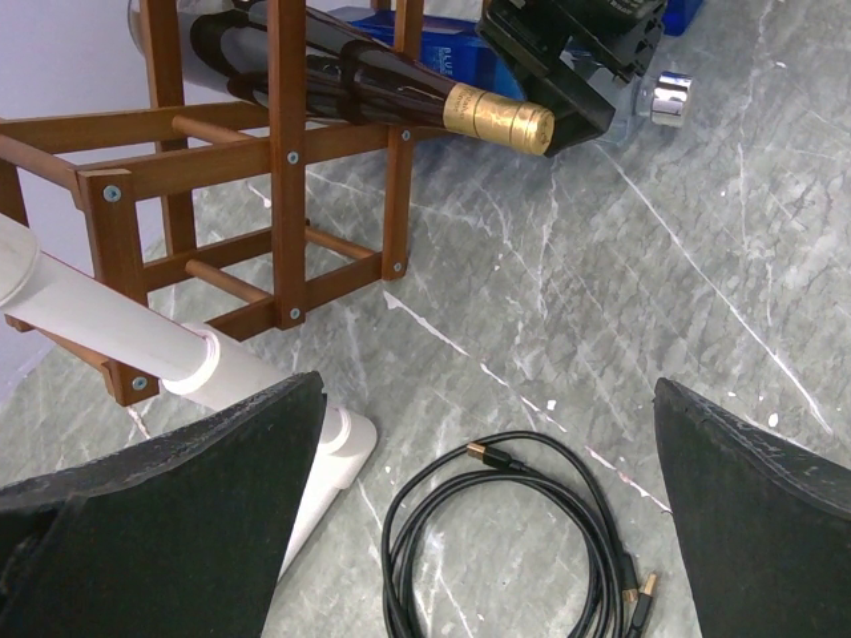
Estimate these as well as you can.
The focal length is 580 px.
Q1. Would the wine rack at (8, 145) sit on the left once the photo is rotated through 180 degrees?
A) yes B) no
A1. B

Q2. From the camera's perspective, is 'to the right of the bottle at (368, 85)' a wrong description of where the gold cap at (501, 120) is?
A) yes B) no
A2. B

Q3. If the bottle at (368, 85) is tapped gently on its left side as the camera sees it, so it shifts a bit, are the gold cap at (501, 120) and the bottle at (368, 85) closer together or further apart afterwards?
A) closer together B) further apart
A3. A

